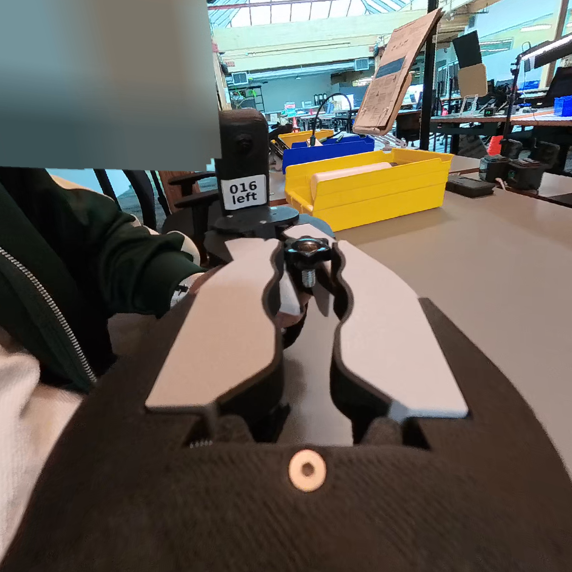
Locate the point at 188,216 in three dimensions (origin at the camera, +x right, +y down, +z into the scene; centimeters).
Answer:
(-42.8, -32.1, 137.5)

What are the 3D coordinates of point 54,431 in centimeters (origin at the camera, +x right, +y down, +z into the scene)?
(-16.2, 10.0, 24.0)

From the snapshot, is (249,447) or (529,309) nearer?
(249,447)

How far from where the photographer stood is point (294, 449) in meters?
0.056

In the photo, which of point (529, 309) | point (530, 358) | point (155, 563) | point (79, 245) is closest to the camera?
point (155, 563)

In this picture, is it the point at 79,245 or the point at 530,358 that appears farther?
the point at 79,245

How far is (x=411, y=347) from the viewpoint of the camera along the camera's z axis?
0.078m

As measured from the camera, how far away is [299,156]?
2.950 ft

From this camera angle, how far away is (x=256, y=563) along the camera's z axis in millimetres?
45

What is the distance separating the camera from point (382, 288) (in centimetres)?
9.7

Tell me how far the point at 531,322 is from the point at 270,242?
0.302 m

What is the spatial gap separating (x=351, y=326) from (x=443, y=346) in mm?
24

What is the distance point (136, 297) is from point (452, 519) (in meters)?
0.364

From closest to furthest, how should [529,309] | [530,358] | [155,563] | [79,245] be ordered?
1. [155,563]
2. [530,358]
3. [529,309]
4. [79,245]

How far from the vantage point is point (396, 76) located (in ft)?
3.598

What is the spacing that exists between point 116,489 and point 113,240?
1.162 feet

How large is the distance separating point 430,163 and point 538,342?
1.241 ft

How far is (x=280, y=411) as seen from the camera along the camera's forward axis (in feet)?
0.833

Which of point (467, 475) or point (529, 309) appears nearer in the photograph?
point (467, 475)

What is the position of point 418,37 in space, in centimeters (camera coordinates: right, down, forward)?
(50.1, -93.8, 102.6)

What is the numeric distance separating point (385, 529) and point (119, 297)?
14.76 inches

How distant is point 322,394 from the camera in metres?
0.260

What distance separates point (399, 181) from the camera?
526 millimetres
